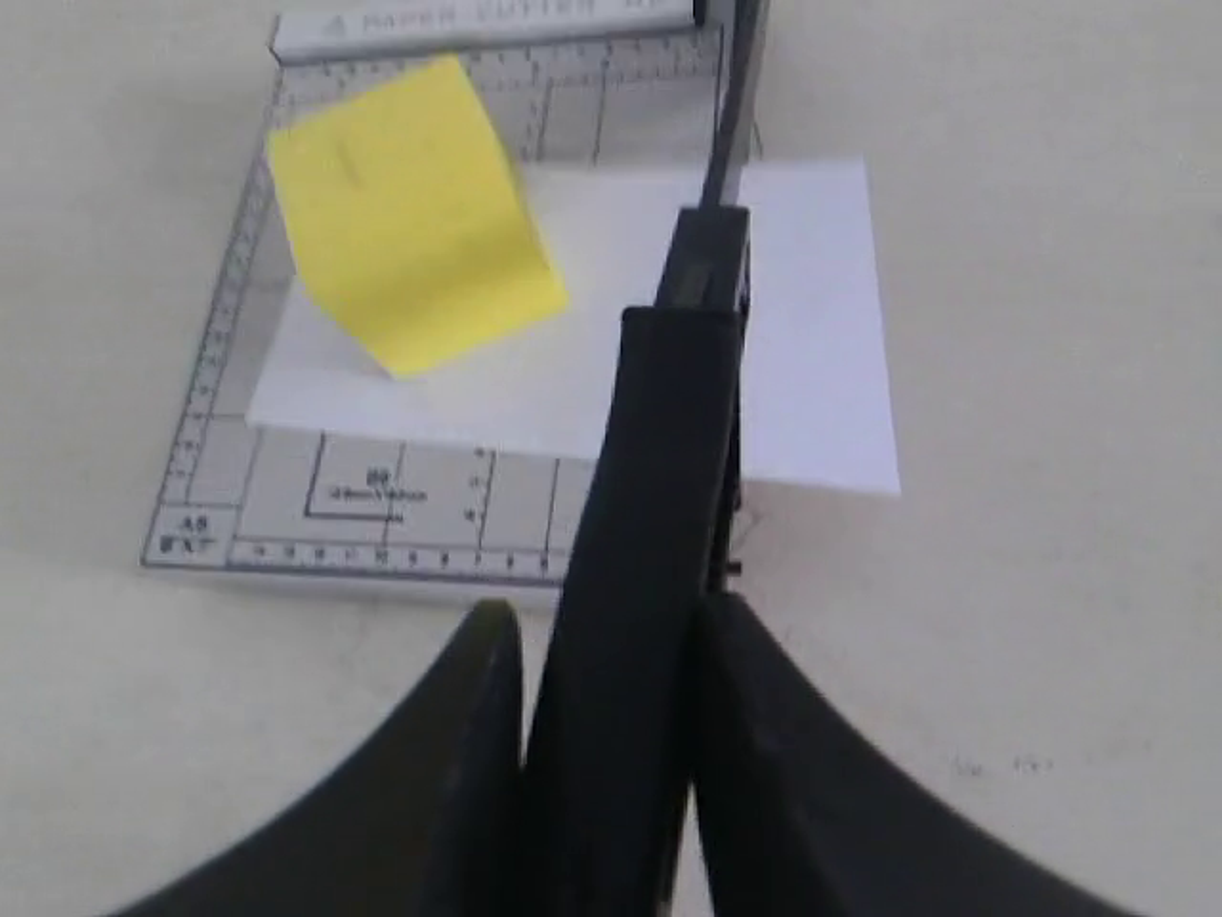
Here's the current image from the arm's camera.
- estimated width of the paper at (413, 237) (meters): 0.06
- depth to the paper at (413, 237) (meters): 0.24
